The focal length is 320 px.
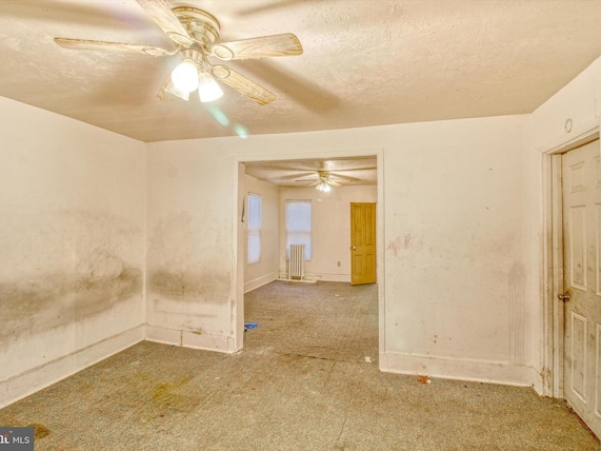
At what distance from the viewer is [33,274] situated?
8.94 feet

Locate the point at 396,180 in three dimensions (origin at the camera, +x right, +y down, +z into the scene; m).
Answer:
(0.94, -0.44, 3.15)

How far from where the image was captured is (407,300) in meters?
3.11

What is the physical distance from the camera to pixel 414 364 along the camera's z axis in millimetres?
3070

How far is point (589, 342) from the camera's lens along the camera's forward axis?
2.26 metres

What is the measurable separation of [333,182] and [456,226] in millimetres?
4240

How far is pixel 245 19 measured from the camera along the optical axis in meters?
1.54

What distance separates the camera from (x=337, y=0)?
143cm

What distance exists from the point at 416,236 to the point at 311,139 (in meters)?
1.46

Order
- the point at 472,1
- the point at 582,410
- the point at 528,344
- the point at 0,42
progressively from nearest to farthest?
the point at 472,1, the point at 0,42, the point at 582,410, the point at 528,344

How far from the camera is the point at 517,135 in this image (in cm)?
286

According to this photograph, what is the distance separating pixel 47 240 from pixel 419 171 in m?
3.45

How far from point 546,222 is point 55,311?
14.2 ft

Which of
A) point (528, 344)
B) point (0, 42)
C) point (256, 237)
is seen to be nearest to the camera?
point (0, 42)

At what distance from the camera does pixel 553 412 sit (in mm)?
2419

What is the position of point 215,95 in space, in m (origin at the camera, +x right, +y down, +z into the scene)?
(-0.44, -0.68, 1.67)

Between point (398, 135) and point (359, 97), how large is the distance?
2.71 ft

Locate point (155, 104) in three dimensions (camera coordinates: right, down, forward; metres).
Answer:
(-1.21, -1.00, 2.66)

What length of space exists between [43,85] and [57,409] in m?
2.40

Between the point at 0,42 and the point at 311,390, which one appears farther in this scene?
the point at 311,390

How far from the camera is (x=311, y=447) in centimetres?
206

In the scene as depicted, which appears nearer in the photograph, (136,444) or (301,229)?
(136,444)

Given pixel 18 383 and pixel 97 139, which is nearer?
pixel 18 383
